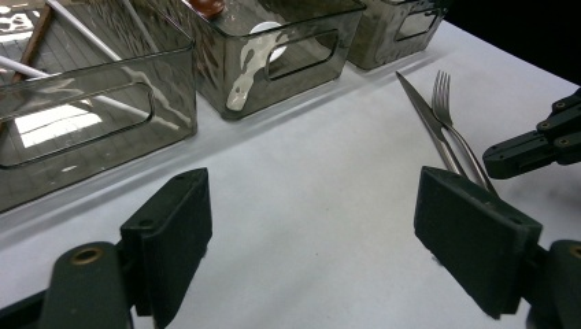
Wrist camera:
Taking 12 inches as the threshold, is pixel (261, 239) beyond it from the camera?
No.

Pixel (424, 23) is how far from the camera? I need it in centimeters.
35.4 centimeters.

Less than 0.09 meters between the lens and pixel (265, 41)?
No.

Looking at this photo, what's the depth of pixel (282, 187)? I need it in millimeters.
219 millimeters.

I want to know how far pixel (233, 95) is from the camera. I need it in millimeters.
234 millimeters.

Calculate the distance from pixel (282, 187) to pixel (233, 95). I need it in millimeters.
83 millimeters.

